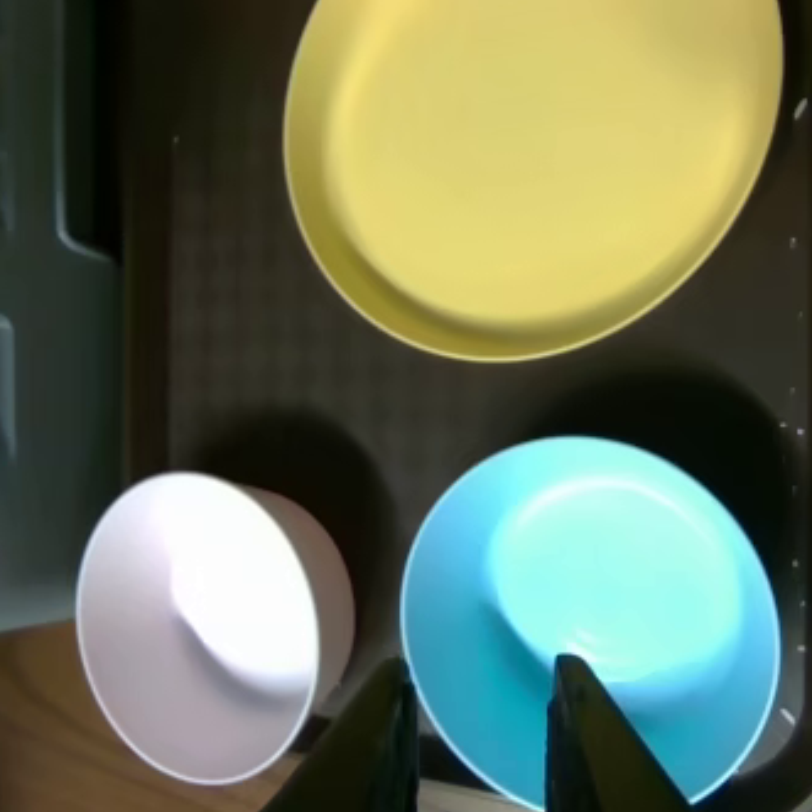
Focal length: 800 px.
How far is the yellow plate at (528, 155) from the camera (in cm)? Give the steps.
Real size ~ 17.7 cm
Edge pixels: (288, 179), (756, 179)
Apparent size = 756 - 288 = 468 px
Depth = focal length * real size / apparent size = 800 * 17.7 / 468 = 30.3 cm
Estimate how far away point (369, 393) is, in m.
0.325
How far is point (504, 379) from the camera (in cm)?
30.3
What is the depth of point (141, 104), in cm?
36.7
